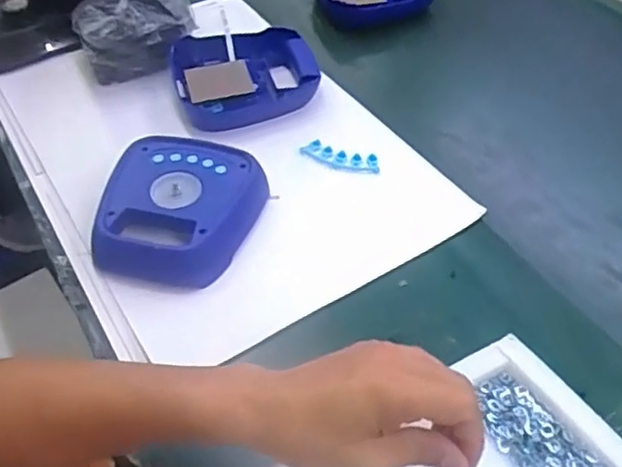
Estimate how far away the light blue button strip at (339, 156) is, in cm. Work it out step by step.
Edges: (299, 148), (379, 168)
Real span ~ 9.7 cm
Span in pixels = sqrt((379 - 299)**2 + (168 - 148)**2) = 82 px
Focal length ~ 620 px
Distance = focal length * real span / span in pixels = 620 * 9.7 / 82 = 73.3 cm
